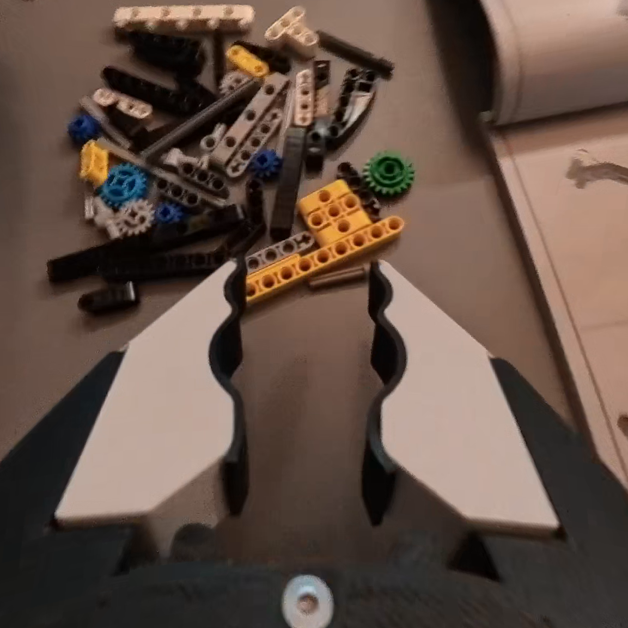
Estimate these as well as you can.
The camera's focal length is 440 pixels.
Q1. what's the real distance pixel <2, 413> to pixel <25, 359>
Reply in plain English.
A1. Around 0.022 m, point to point.

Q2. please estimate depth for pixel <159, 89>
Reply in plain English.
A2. The depth is 0.201 m.

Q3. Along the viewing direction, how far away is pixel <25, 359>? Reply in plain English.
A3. Approximately 0.180 m.

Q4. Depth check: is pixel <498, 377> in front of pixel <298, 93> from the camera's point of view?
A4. yes

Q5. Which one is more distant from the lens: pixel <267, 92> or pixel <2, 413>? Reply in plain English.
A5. Looks like pixel <267, 92>.

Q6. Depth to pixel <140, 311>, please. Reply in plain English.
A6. I'd say 0.182 m.

